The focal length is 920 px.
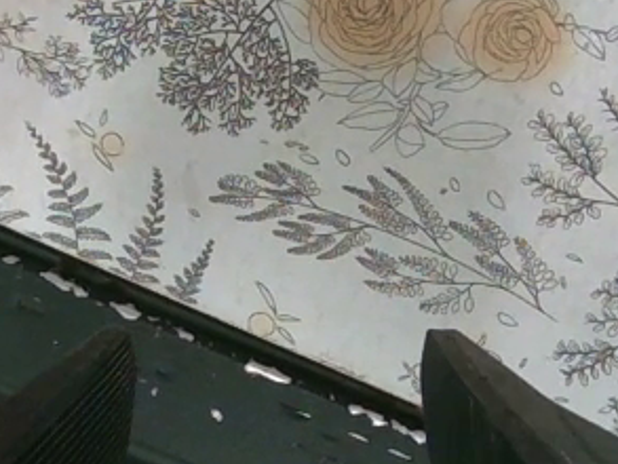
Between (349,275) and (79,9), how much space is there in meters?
0.116

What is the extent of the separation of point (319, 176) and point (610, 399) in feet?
0.370

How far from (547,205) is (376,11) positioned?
0.252 feet

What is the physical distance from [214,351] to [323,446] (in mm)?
46

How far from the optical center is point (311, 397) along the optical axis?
0.948 feet

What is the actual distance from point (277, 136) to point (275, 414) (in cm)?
8.8

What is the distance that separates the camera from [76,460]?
11.0 cm

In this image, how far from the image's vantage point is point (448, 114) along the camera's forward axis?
274mm

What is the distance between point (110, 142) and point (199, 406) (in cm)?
8.8

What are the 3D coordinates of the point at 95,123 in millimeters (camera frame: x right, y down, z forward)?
(-67, -34, 283)

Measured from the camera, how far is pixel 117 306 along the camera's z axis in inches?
11.44

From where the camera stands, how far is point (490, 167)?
27.5cm

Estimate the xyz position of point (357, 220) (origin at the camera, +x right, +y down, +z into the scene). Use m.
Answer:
(0.015, -0.003, 0.280)

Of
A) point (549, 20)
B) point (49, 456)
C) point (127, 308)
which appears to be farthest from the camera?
point (127, 308)

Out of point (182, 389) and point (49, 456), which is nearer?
point (49, 456)

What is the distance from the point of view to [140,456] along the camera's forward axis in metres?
0.297

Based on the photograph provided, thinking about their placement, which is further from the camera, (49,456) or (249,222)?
(249,222)

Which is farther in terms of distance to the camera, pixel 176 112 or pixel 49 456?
pixel 176 112

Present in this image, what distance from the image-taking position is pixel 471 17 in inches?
10.60

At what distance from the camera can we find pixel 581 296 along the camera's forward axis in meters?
0.278

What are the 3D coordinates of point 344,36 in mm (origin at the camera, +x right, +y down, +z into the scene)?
(10, -58, 273)

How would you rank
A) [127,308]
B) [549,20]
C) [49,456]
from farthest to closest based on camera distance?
[127,308] → [549,20] → [49,456]

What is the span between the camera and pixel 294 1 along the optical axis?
27.3 cm
